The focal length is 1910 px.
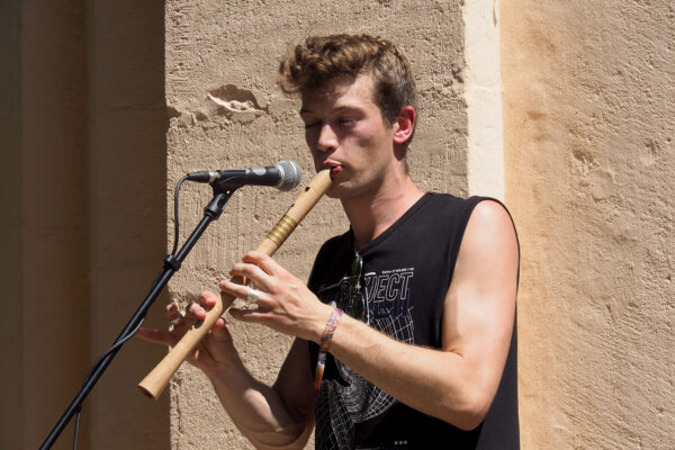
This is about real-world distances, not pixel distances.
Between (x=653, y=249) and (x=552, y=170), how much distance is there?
21.9 inches

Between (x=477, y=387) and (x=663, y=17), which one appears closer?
(x=477, y=387)

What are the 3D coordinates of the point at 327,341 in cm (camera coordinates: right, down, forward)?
(-2, 25, 410)

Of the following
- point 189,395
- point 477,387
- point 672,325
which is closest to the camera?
point 477,387

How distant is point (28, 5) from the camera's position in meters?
8.77

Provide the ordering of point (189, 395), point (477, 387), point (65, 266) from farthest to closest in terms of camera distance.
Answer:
1. point (65, 266)
2. point (189, 395)
3. point (477, 387)

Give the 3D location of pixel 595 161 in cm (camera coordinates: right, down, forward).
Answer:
(78, -19, 573)

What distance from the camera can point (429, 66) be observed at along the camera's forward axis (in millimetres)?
6105

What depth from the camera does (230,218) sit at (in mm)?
6941

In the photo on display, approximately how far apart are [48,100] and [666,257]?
4.11 meters

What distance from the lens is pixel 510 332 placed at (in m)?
4.27

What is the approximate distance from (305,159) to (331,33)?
0.45 metres

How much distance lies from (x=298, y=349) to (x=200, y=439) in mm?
1797

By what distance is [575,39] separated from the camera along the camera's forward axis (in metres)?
5.88

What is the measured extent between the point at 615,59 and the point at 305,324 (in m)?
2.00

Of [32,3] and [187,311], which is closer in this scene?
[187,311]

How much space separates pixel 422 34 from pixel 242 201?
1.11 meters

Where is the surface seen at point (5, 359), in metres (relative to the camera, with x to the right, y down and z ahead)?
(-1.51, 0.61, 8.63)

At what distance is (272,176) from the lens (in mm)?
4469

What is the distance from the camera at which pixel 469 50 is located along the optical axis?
19.6 ft

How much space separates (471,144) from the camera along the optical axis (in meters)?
5.87

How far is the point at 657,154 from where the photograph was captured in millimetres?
5520

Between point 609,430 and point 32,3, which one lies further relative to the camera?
point 32,3
